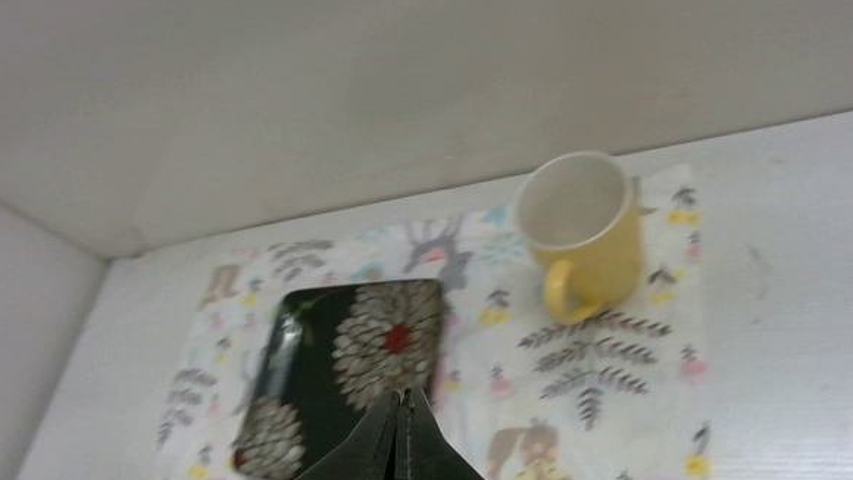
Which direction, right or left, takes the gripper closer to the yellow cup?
right
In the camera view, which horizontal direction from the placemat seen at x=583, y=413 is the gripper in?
left
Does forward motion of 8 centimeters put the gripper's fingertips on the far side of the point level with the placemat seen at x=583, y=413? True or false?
false
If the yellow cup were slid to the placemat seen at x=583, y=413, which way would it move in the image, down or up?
down
